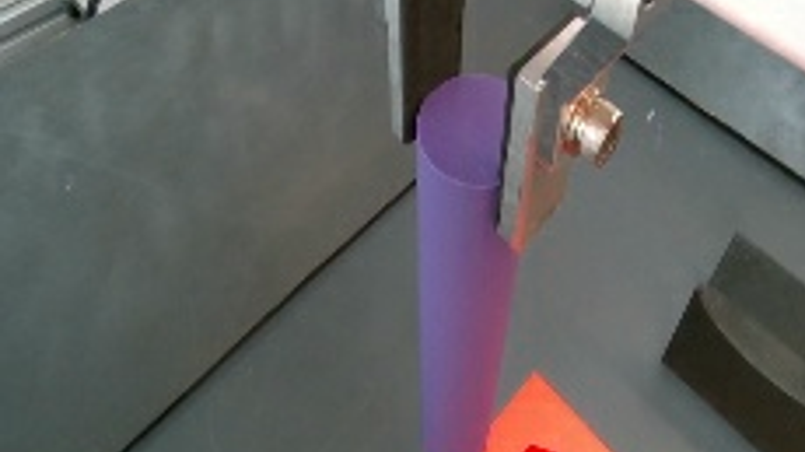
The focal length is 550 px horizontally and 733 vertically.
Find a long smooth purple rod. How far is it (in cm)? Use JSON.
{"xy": [456, 292], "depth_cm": 17.3}
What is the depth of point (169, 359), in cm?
41.3
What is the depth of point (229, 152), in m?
0.435
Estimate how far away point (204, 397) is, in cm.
42.4
